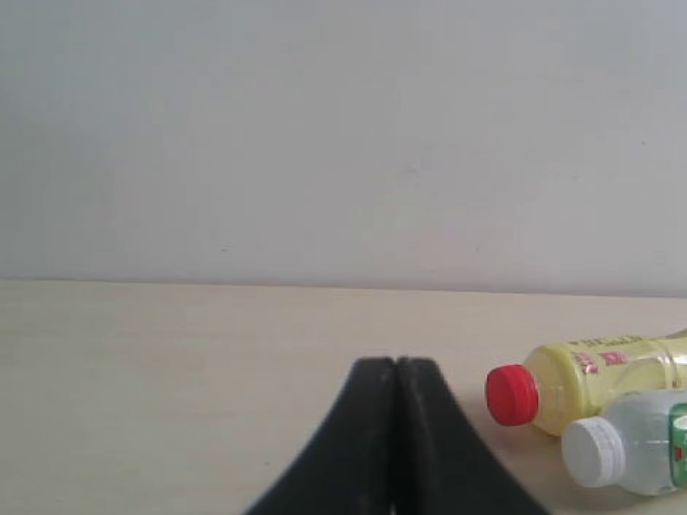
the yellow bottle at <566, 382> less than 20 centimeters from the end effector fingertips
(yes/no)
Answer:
No
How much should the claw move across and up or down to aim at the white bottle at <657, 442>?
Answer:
Right: 15.7 centimeters; down: 20.7 centimeters
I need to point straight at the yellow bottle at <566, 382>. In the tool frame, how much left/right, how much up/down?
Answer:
Right: 11.5 centimeters; down: 20.3 centimeters
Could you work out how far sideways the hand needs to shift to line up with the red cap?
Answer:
Right: 7.8 centimeters
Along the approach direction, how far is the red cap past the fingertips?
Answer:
31.7 centimeters
